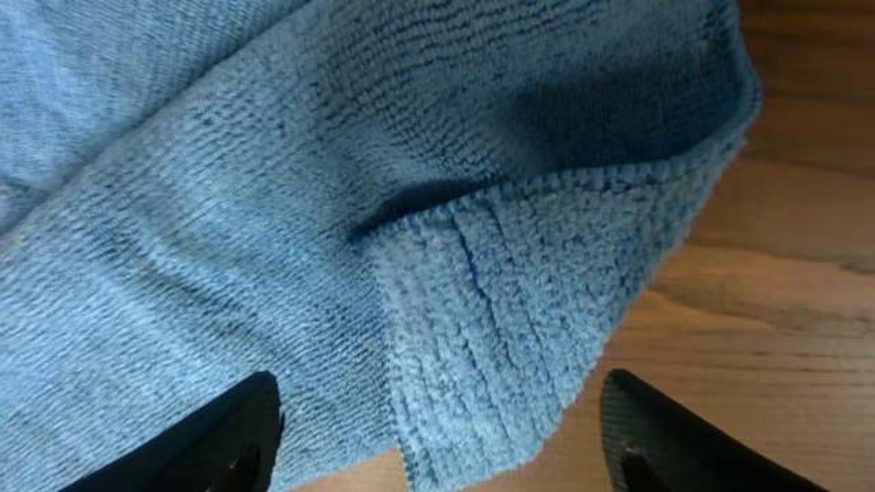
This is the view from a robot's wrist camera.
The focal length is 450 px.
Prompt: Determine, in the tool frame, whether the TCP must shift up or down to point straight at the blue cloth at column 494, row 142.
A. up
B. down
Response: A

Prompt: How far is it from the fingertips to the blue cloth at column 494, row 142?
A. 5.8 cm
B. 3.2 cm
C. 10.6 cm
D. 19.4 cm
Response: A

